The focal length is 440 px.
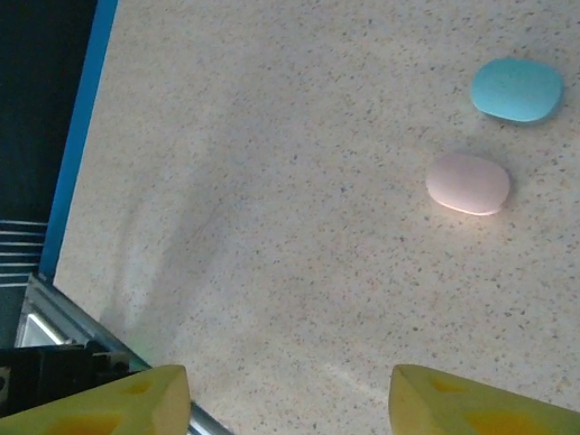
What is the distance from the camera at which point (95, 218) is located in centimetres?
63.8

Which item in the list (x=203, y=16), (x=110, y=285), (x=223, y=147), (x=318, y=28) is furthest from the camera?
(x=110, y=285)

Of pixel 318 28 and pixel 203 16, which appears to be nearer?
pixel 318 28

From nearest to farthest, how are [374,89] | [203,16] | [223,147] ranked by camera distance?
[374,89]
[223,147]
[203,16]

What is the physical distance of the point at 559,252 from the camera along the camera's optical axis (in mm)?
305

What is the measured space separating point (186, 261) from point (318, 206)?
7.47 inches

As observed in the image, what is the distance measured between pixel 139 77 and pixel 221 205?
246mm

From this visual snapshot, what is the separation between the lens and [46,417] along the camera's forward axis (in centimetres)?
6.7

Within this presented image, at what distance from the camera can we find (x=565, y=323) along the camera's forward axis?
0.299 meters

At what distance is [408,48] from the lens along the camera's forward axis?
0.380 meters

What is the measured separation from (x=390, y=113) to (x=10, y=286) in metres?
0.684

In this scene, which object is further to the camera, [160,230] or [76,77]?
[76,77]

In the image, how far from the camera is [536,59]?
0.323 meters

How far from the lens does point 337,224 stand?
0.407 m

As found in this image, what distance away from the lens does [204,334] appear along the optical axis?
1.618ft

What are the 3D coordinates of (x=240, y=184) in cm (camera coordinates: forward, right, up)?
(47.9, -5.4, 3.6)

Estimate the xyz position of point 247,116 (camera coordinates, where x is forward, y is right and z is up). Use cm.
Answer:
(48.1, -4.7, 11.1)

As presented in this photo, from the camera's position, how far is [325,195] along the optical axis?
16.40 inches

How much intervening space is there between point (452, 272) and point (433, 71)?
0.166m

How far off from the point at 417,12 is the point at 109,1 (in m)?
0.510

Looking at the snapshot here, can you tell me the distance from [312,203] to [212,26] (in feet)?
0.863

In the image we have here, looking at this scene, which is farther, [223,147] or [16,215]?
[16,215]

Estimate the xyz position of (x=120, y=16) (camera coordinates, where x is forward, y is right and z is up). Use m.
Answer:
(0.641, -0.249, 0.296)
